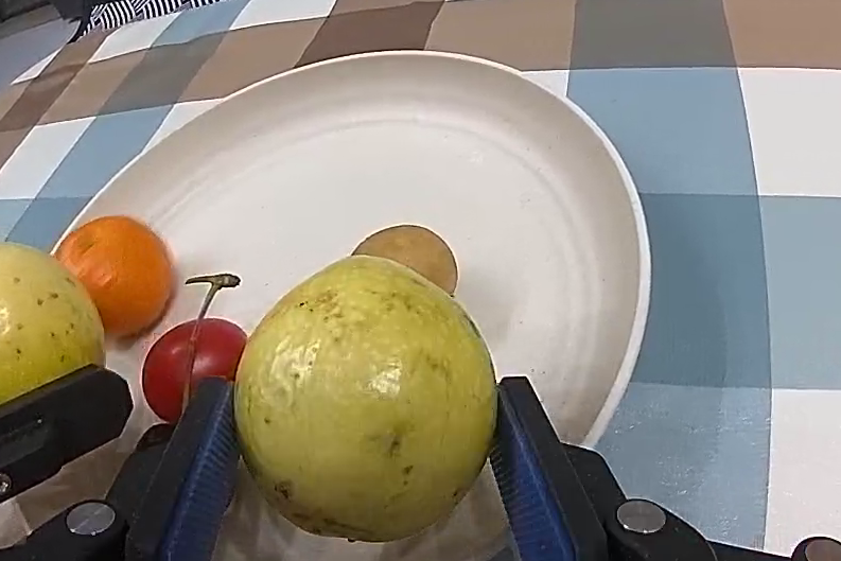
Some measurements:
* **the yellow fruit located at 364,380 z-depth:** 10 cm
* **the yellow fruit located at 364,380 est. width:** 5 cm
* **more remote of the orange located at 117,255 and the cherry tomato located at 170,361:** the orange
